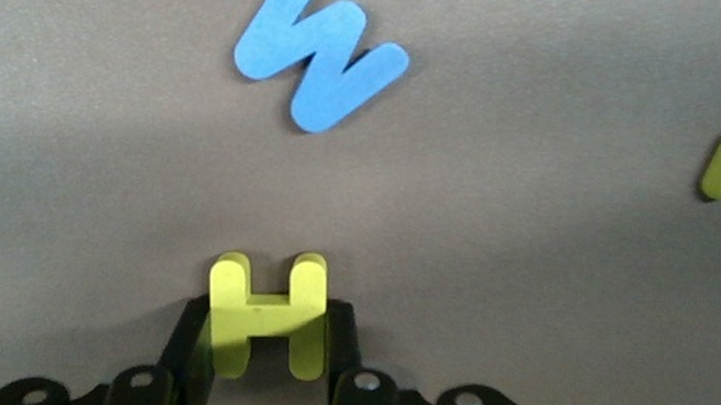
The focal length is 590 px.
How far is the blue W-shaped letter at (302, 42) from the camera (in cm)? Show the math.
Real size ≈ 3.4 cm
Opposite edges: (263, 4), (364, 101)
Size in the image = √((364 − 263)² + (101 − 4)²) = 140 px
Depth = focal length × real size / size in the image = 590 × 3.4 / 140 = 14.3 cm
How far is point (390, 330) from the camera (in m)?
0.160
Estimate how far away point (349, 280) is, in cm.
15.8
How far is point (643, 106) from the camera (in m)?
0.156
